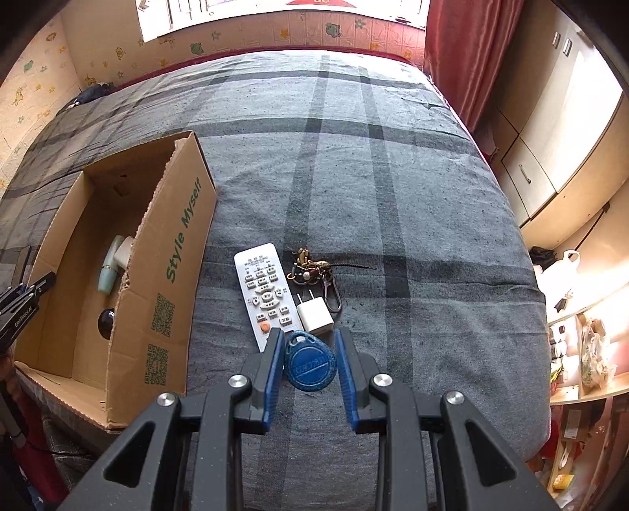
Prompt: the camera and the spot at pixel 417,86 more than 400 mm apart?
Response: yes

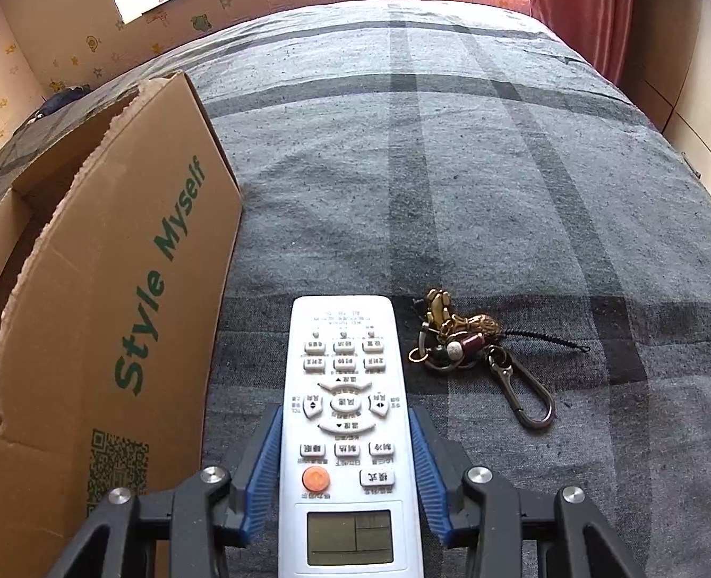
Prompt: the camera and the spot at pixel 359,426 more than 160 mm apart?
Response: no

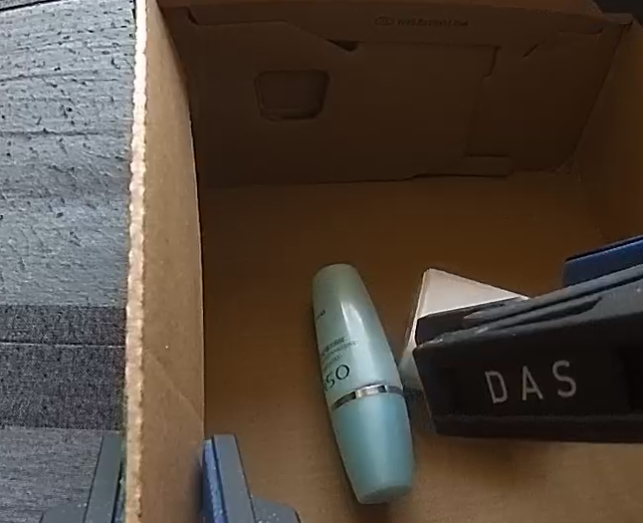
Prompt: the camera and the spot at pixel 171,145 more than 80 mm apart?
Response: yes

